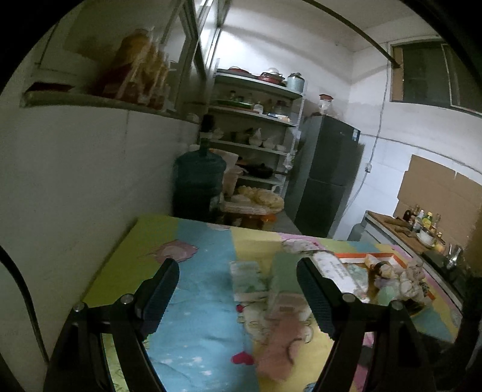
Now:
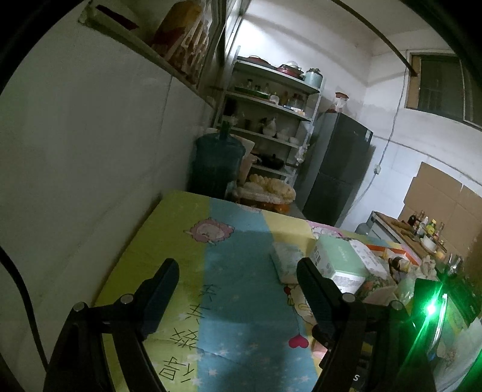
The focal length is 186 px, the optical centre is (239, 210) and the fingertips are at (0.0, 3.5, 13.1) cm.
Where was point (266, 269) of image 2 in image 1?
[221, 288]
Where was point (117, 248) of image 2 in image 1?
[95, 268]
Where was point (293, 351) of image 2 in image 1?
[236, 367]
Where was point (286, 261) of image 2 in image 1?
[240, 279]
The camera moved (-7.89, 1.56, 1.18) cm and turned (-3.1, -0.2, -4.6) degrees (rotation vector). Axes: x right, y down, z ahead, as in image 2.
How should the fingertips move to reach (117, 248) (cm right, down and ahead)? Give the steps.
Same point in image 1: (95, 268)
Lens distortion: too large to triangulate
Depth ≈ 21.4 cm
Right of the camera ≈ -17.0 cm
Down from the camera ≈ 5.3 cm
From the fingertips = (right, down, depth) - fingertips = (-17.0, 5.3, 21.4) - (0.0, 3.5, 13.1) = (-17.0, 1.8, 8.3) cm
Between the fingers? no
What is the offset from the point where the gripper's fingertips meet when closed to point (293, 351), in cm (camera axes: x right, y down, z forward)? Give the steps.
Same point in image 1: (236, 367)
Lens distortion: too large to triangulate
Depth ≈ 15.9 cm
Right of the camera ≈ 6.1 cm
Down from the camera ≈ 16.0 cm
From the fingertips = (right, down, depth) - fingertips = (6.1, 16.0, 15.9) - (0.0, 3.5, 13.1) = (6.1, 12.5, 2.8) cm
Between the fingers? no
